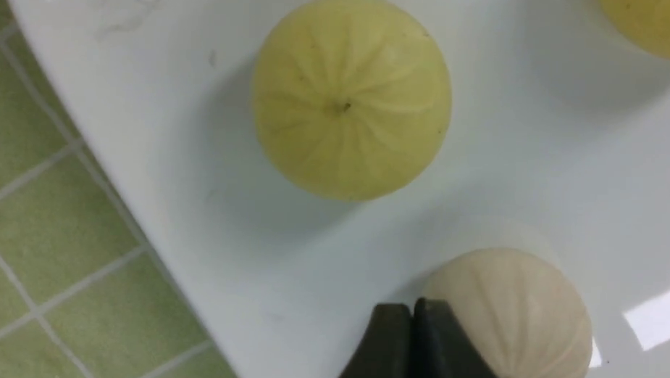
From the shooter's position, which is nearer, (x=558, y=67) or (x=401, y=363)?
(x=401, y=363)

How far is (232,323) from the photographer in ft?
0.711

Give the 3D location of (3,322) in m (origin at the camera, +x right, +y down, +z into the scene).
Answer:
(-0.116, 0.047, 0.240)

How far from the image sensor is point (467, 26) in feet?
0.617

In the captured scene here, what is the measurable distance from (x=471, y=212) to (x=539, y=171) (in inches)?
0.96

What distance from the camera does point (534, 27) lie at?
0.186 meters

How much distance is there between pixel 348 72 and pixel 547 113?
6.9 cm

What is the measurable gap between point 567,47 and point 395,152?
2.58 inches

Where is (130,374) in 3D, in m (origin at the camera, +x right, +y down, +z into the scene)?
(-0.072, 0.066, 0.240)

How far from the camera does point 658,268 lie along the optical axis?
199 mm

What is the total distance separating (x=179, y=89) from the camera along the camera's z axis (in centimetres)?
20.4

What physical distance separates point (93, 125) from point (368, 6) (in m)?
0.088

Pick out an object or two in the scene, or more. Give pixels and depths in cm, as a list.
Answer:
- plate [130, 19]: 19.7 cm

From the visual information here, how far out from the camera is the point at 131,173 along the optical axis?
7.92 inches

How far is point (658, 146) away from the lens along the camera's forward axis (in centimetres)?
19.0

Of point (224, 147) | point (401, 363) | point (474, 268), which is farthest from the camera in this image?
point (224, 147)

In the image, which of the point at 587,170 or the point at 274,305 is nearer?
the point at 587,170

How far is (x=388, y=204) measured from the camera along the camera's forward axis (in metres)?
0.205
